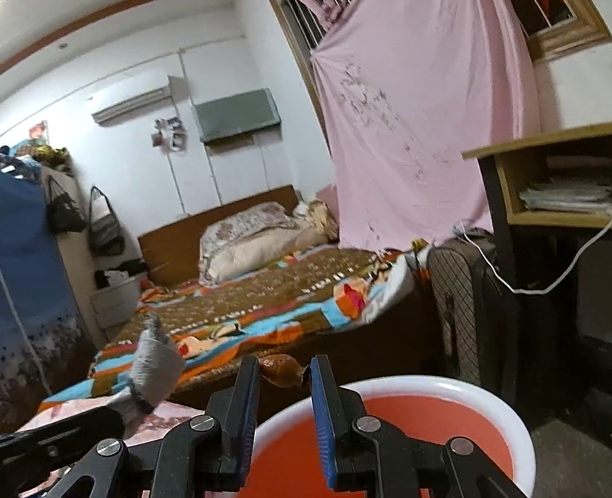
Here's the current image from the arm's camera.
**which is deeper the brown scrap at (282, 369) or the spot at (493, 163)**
the spot at (493, 163)

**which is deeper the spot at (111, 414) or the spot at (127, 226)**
the spot at (127, 226)

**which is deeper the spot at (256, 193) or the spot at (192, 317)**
the spot at (256, 193)

